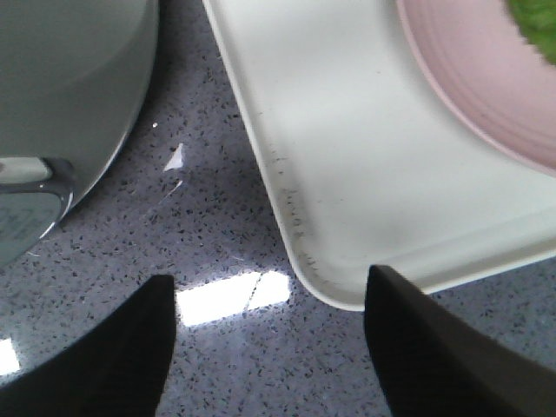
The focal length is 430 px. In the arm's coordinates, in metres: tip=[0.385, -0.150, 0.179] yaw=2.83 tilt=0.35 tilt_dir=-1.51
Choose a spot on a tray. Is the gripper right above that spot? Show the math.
Tray: at (377, 178)
Going straight down, the gripper lands at: (289, 237)
Gap right in the picture ≈ 0.044 m
Gap up in the picture ≈ 0.030 m
Picture right, in the arm's axes = (cos(yaw), sin(yaw)) = (cos(2.83), sin(2.83)) = (-0.952, 0.307)
Picture up, in the arm's axes = (-sin(yaw), cos(yaw)) = (-0.307, -0.952)
Move = gap right × picture right + gap up × picture up = 0.044 × (-0.952, 0.307) + 0.030 × (-0.307, -0.952) = (-0.051, -0.015) m
New position = tip + move = (0.385, -0.150) + (-0.051, -0.015) = (0.334, -0.165) m
Distance to move = √((-0.051)² + (-0.015)²) = 0.053 m
Lined up (within 0.02 m)? 0.053 ≥ 0.02, so no
